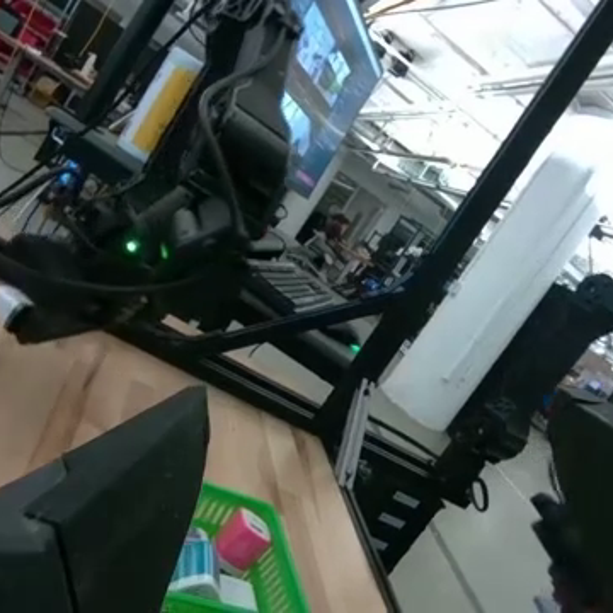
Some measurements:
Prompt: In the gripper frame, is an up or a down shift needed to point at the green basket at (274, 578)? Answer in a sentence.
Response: Shift down.

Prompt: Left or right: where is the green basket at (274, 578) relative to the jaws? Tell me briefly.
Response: Hmm, left.

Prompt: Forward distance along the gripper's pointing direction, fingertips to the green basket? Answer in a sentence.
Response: I'd say 193 mm.

